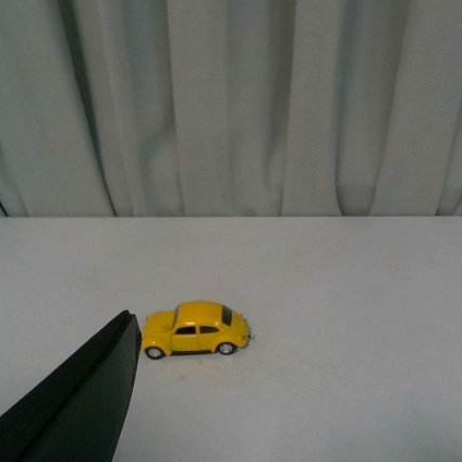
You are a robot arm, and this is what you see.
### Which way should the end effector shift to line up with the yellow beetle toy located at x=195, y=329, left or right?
left

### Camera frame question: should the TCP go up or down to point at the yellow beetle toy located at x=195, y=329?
down

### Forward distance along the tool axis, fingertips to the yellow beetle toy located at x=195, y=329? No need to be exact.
211 millimetres

